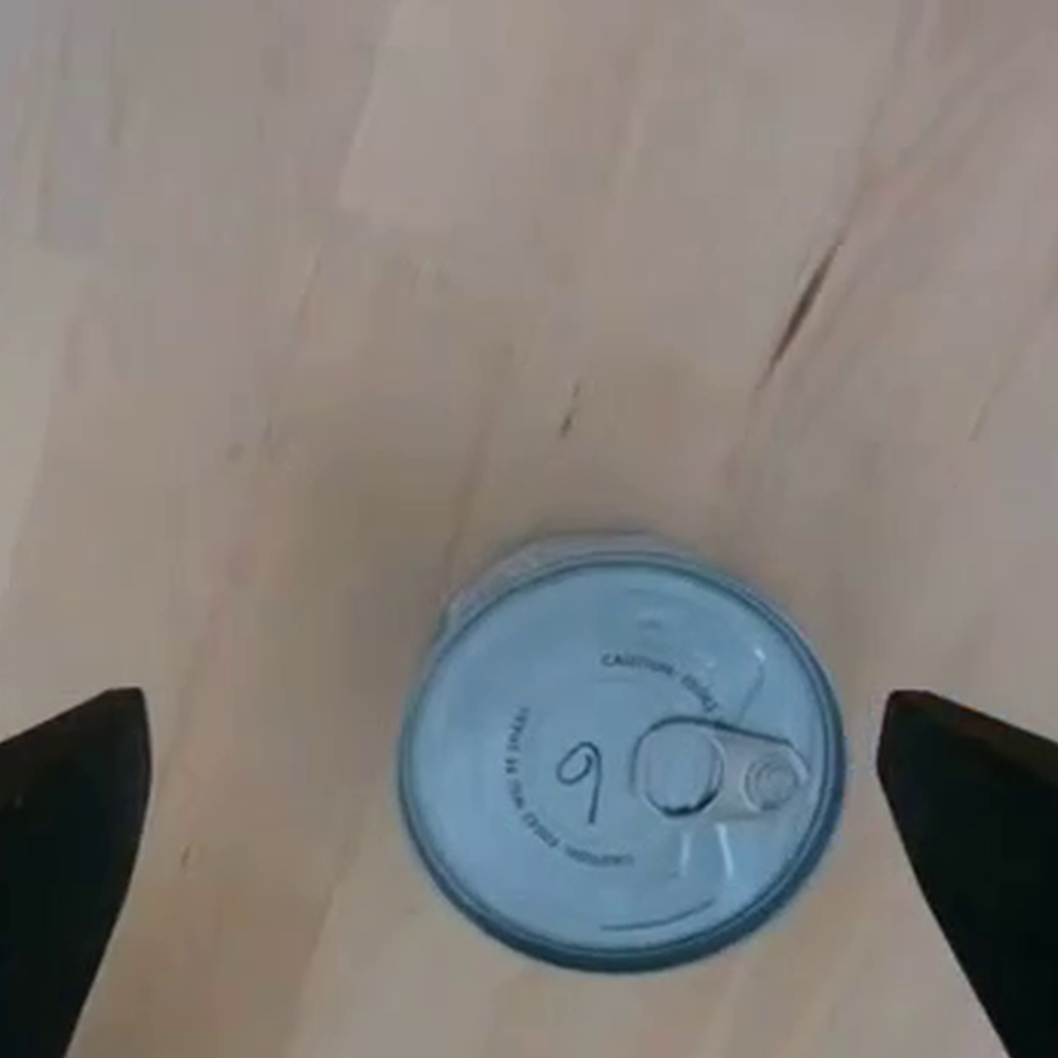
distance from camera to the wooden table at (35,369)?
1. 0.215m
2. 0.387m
1. 0.215m
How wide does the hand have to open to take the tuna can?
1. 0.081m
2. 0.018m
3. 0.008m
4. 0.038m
1. 0.081m
